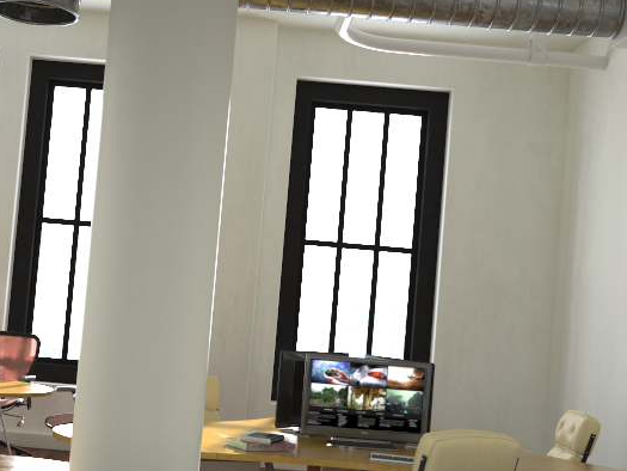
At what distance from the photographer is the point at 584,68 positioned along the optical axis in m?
10.1

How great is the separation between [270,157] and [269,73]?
0.84 metres

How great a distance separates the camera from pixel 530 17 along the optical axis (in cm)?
686

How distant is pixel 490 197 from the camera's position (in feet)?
35.9

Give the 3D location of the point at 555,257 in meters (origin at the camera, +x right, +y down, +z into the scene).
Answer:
(2.41, 0.23, 10.95)

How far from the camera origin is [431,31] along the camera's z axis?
35.1ft

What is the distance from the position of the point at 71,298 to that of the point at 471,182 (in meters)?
4.25

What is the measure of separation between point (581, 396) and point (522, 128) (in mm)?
2791

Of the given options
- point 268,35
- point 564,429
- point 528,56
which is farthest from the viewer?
point 268,35

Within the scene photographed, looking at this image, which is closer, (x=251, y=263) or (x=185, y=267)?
(x=185, y=267)

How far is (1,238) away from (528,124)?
545 centimetres

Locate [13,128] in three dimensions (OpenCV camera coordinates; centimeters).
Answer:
(-304, -109, 1052)

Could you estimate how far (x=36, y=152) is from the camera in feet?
35.2

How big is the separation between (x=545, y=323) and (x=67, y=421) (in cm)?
502

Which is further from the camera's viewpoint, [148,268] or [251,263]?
[251,263]

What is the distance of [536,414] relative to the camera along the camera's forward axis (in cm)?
1082

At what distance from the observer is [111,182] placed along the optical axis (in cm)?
406

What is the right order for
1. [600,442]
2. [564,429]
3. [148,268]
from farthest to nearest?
1. [600,442]
2. [564,429]
3. [148,268]

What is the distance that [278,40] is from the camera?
35.6 feet

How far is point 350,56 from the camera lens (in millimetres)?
10906

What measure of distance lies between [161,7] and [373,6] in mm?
2915

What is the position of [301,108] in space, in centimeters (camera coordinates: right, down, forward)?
(-14, -131, 1101)

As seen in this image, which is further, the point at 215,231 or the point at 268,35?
the point at 268,35
